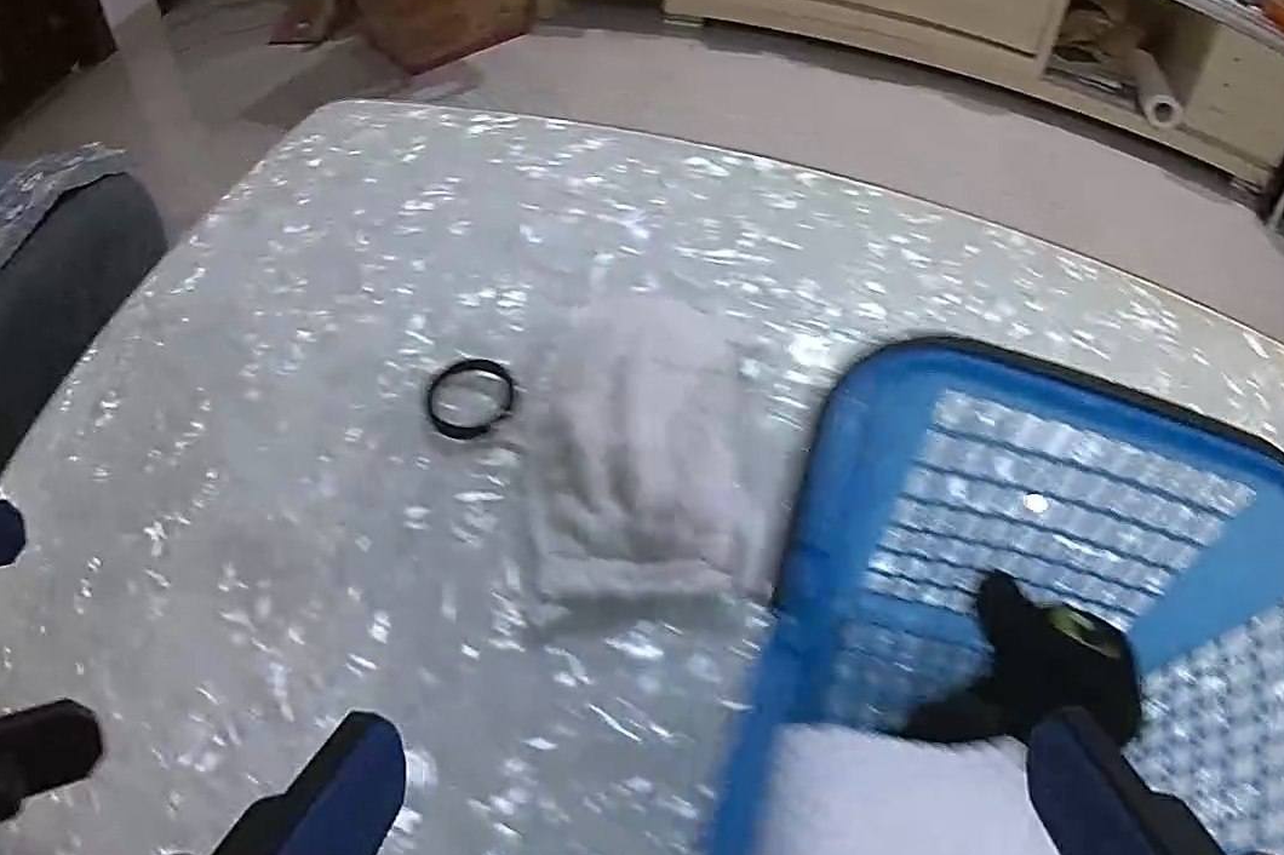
**Question:** distance the blue basket located at <952, 460> and the white cloth located at <636, 488>
Use a full sentence.
**Answer:** In the real scene, the blue basket located at <952, 460> and the white cloth located at <636, 488> are separated by 128 mm, point to point.

**Question:** Determine the physical width of the white cloth located at <636, 488>. Use a full sentence.
**Answer:** Edge to edge, the white cloth located at <636, 488> spans 93 mm.

**Question:** i need the depth for the blue basket
Use a full sentence.
**Answer:** The blue basket appears at a camera distance of 225 mm.

